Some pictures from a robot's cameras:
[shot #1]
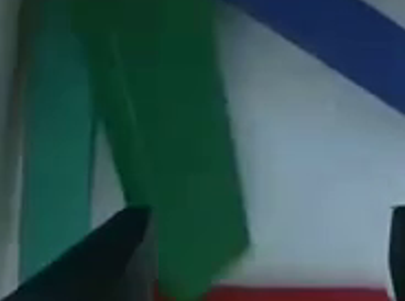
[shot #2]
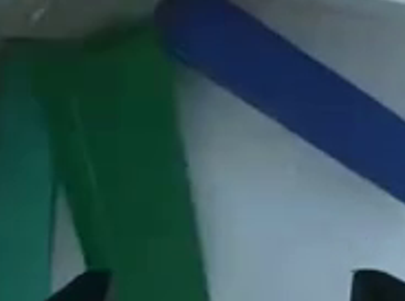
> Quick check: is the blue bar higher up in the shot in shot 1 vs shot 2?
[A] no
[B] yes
B
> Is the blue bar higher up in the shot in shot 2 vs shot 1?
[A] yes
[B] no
B
